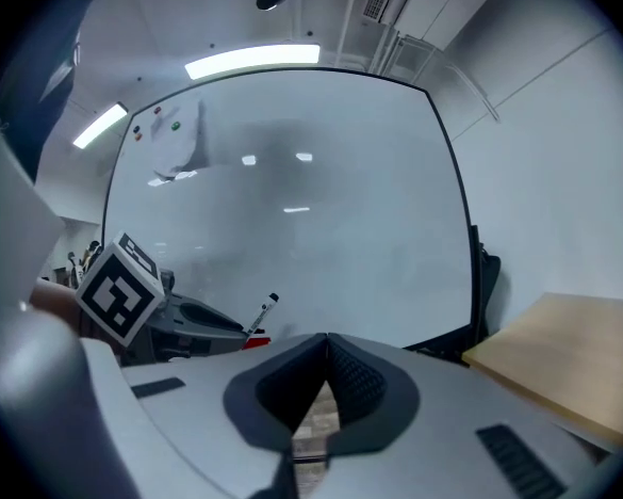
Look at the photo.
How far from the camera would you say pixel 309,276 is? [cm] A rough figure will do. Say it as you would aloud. thirty-four centimetres
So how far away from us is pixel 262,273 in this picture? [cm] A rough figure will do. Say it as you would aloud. thirty-four centimetres
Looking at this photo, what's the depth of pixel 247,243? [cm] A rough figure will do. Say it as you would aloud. thirty-four centimetres
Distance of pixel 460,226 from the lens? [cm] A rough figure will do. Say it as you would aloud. thirty-six centimetres
